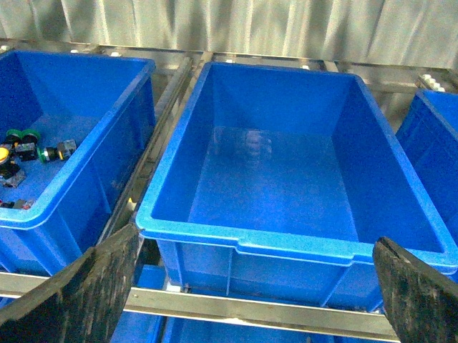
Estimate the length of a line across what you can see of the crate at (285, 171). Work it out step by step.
Physical size: about 36.1 cm
Edge pixels: (156, 172), (430, 200)
Apparent size = sqrt((430 - 156)^2 + (200 - 172)^2) = 275 px
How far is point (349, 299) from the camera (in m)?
0.41
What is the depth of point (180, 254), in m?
0.37
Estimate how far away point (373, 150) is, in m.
0.51
